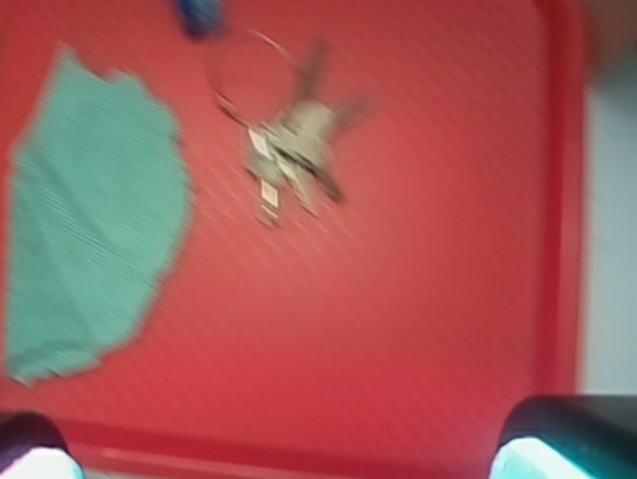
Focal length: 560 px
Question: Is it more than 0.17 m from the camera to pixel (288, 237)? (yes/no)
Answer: yes

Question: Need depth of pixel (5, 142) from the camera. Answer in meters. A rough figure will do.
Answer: roughly 0.28 m

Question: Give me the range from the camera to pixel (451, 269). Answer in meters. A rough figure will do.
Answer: roughly 0.29 m

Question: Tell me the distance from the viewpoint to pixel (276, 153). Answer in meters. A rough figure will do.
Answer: roughly 0.29 m

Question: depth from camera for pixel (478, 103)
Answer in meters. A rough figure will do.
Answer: roughly 0.30 m

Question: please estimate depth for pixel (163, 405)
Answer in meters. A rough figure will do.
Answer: roughly 0.27 m

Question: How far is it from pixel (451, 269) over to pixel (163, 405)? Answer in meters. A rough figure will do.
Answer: roughly 0.16 m

